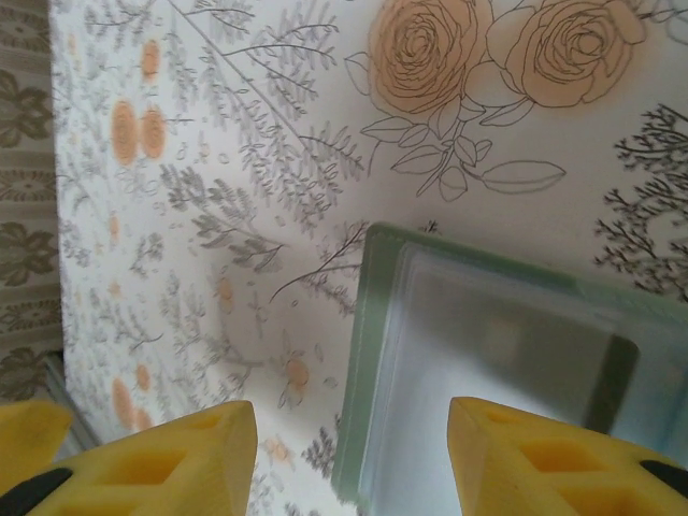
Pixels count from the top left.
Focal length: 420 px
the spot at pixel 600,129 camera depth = 3.7 inches.
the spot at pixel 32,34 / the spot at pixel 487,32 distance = 17.7 inches.
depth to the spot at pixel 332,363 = 6.3 inches.
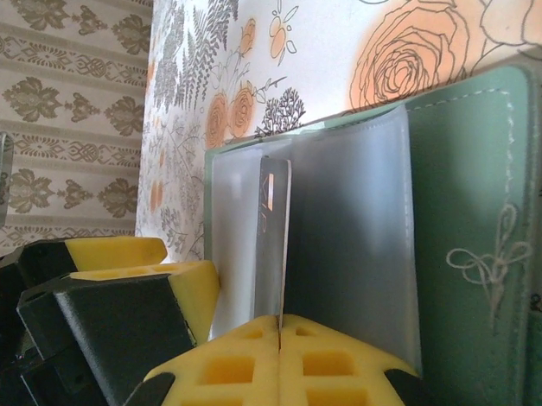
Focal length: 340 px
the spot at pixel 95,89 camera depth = 22.0 inches.
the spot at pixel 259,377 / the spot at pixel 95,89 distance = 24.3 inches.
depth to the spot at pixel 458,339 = 2.6 inches.
